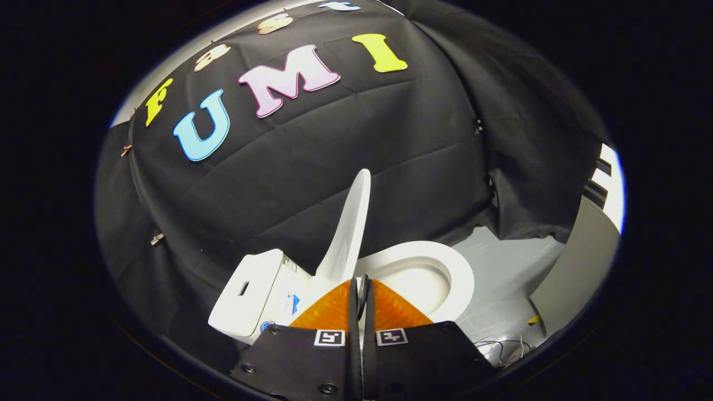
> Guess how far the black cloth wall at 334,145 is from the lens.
Estimated at 65 centimeters.
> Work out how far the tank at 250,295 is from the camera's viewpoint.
It's roughly 34 centimeters from the lens.
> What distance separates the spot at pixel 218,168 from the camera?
The spot at pixel 218,168 sits about 57 centimeters away.
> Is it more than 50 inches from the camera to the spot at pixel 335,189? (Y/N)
N.
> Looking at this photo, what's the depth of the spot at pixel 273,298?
Depth: 35 centimeters.
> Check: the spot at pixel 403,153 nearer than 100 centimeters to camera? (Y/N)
Y.
